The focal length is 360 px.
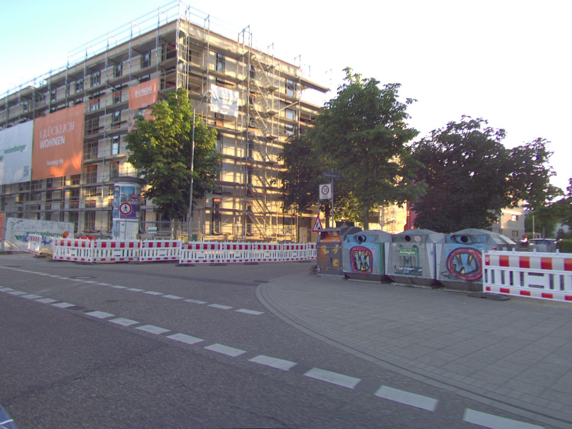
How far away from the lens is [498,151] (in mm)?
17267

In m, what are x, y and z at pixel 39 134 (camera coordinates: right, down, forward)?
(-24.01, -7.54, 33.10)

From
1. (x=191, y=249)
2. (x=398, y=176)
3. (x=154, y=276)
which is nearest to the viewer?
(x=154, y=276)

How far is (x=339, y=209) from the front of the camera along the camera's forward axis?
2778cm

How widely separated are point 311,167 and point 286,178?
2.36 metres

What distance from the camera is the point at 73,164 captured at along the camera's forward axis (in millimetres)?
29810

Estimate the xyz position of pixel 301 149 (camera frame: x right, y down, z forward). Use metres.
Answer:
(1.16, -4.99, 28.59)

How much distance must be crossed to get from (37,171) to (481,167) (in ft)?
121

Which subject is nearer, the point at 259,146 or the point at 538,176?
the point at 538,176

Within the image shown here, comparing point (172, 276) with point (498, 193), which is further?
point (498, 193)

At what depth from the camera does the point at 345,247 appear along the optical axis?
1195 cm

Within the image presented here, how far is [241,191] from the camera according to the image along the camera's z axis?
94.7ft

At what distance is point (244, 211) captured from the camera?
2901cm

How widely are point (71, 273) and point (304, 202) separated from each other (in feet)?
56.7

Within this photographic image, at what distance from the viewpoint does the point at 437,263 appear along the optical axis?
999 centimetres

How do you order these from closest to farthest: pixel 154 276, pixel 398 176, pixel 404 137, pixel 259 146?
pixel 154 276, pixel 404 137, pixel 398 176, pixel 259 146

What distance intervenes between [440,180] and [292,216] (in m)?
14.7

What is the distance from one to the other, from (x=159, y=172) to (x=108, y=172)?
1108 cm

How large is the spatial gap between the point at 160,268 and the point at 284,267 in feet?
19.7

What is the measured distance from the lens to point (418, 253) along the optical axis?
1027 cm

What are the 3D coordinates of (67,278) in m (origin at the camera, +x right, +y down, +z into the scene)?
(-6.87, 1.94, 10.71)

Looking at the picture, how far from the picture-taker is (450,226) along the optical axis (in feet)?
59.4

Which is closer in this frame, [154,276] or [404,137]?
[154,276]
